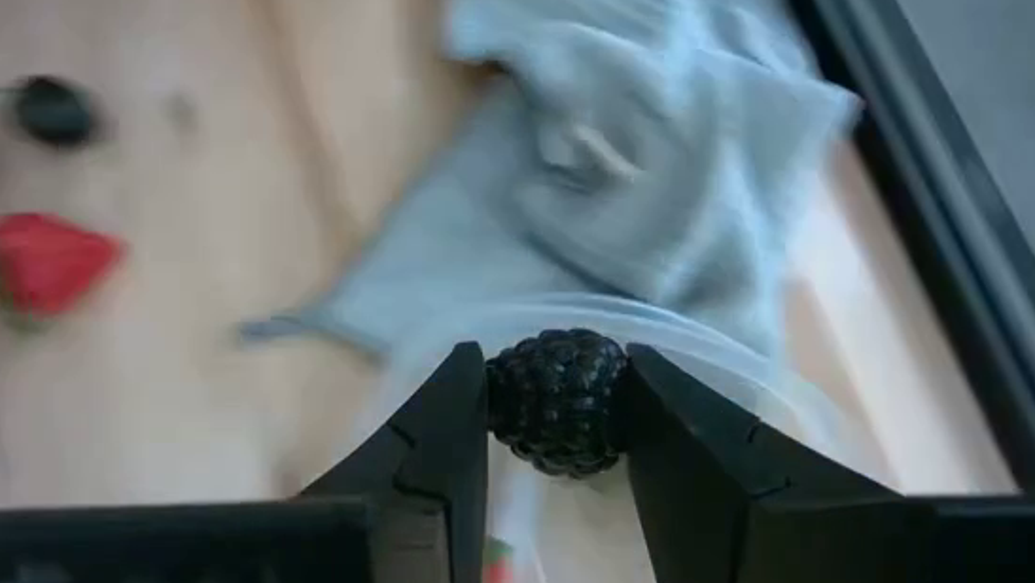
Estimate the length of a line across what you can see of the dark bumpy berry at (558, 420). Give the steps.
Real size ≈ 2.4 cm
Edges: (558, 330), (558, 476)
Size in the image = 476 - 330 = 146 px
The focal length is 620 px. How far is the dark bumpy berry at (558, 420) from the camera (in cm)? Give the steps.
Depth = focal length × real size / size in the image = 620 × 2.4 / 146 = 10.2 cm
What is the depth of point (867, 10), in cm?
28.8
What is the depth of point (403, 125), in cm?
24.7
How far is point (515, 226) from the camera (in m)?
0.238
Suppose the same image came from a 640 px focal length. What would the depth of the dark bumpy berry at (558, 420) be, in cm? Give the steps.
Depth = focal length × real size / size in the image = 640 × 2.4 / 146 = 10.5 cm
